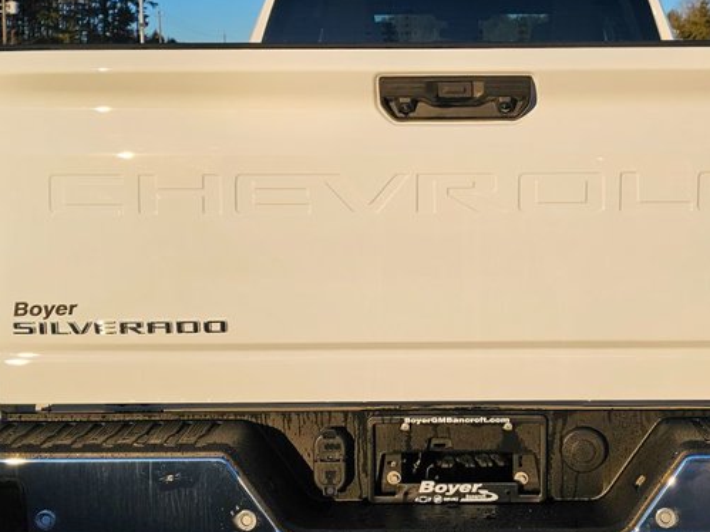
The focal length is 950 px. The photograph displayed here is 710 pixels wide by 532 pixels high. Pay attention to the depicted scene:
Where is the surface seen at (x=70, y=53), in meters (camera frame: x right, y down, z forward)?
(-0.63, -0.48, 2.18)

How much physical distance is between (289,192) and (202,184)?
0.64ft

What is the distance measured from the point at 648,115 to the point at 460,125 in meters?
0.43

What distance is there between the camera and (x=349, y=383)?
226cm

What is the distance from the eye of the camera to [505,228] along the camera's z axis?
2.15 meters

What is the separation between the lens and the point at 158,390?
231 centimetres

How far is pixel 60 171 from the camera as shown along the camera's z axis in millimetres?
2217

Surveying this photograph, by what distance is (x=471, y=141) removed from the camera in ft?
7.02

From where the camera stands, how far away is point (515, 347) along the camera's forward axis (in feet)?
7.26

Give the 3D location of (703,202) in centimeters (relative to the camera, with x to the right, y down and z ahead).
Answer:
(79, -14, 209)

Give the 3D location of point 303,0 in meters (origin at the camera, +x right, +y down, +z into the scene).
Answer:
(-0.24, -1.24, 4.39)

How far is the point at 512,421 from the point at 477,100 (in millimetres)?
765

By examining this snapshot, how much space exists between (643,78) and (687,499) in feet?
3.12

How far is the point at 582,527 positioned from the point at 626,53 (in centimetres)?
109

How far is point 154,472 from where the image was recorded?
2234 mm

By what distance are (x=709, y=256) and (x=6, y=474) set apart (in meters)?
1.65

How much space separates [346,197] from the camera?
7.14 ft

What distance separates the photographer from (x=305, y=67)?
6.95 ft
